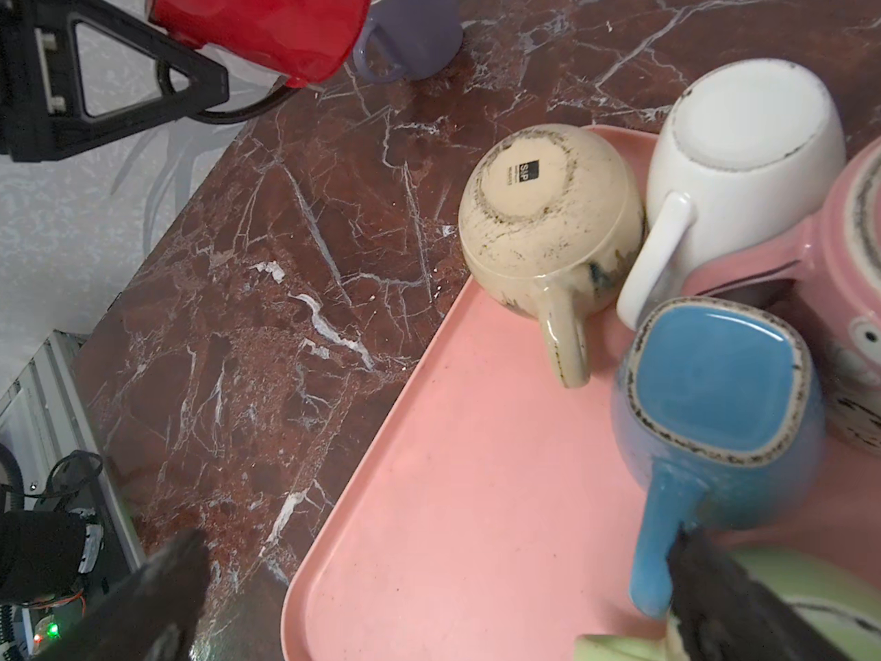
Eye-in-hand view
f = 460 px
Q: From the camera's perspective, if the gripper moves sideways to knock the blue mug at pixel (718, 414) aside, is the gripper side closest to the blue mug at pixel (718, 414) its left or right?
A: right
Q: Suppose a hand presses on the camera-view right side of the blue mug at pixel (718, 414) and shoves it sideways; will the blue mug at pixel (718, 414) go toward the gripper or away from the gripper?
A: toward the gripper
